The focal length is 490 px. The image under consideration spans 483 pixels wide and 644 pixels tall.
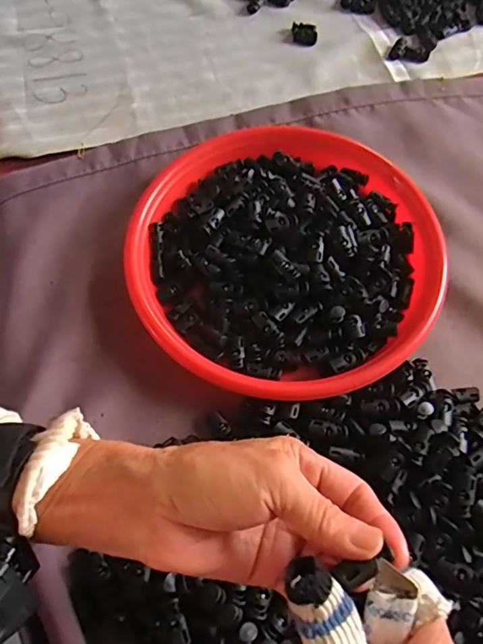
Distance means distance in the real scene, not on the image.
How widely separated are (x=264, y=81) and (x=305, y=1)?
0.141 metres

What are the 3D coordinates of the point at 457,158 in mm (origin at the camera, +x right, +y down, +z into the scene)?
(207, -157, 467)

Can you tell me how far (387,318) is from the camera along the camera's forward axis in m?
0.383

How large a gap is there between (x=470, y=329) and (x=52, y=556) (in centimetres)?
34.9

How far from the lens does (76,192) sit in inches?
17.80

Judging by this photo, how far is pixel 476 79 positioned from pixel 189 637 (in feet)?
1.884

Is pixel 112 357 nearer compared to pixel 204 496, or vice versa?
pixel 204 496

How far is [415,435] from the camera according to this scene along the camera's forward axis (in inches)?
13.26

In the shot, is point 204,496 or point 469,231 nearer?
point 204,496

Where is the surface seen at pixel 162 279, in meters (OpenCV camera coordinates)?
(-0.066, -0.035, 0.406)

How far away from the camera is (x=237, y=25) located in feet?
1.859

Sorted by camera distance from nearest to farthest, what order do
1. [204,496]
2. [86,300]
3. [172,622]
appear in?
[204,496] → [172,622] → [86,300]

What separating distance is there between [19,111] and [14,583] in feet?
1.510

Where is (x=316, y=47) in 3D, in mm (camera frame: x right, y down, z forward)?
(85, -308, 545)

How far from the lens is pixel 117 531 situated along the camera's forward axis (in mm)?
224

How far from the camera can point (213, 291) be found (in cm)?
38.9

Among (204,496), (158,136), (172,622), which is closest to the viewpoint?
(204,496)

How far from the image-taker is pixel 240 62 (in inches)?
21.19

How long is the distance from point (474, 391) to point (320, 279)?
142 mm

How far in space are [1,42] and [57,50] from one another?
64mm

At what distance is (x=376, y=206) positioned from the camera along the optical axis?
0.423 metres

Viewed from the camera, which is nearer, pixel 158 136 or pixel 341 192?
pixel 341 192

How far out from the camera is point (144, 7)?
0.576 m
